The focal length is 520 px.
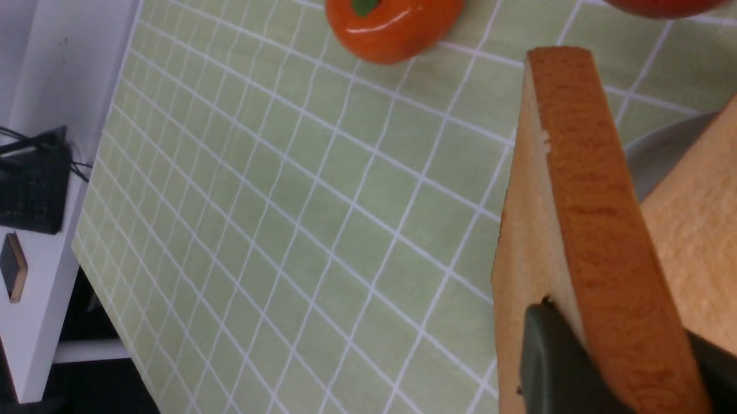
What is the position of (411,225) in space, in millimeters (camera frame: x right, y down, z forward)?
(20, 5, 328)

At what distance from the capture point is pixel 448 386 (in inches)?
11.52

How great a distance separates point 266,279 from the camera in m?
0.434

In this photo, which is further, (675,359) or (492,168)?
(492,168)

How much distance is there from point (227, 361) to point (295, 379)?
100mm

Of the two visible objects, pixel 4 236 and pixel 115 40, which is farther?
pixel 4 236

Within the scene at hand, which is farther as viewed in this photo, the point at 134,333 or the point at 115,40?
the point at 115,40

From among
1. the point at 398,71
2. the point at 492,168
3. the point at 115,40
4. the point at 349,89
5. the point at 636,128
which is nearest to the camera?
the point at 636,128

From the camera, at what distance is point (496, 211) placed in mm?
286

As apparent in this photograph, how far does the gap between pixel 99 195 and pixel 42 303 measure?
0.334 metres

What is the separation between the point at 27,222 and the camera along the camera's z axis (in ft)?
3.008

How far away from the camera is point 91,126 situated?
872 millimetres

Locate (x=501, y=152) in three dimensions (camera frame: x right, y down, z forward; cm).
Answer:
(6.7, -3.6, 28.8)

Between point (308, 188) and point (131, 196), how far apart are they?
0.374 m

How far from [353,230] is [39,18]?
133.1 cm

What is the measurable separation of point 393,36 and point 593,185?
0.658 ft

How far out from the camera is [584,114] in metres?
0.134

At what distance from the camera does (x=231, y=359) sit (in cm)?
45.6

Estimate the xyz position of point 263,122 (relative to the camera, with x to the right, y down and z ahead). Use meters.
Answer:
(-0.105, -0.084, 0.470)

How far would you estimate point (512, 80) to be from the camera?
290 millimetres

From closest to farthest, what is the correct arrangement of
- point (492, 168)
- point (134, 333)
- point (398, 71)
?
point (492, 168), point (398, 71), point (134, 333)

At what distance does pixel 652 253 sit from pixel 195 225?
1.627 ft

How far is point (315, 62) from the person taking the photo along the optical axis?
425mm
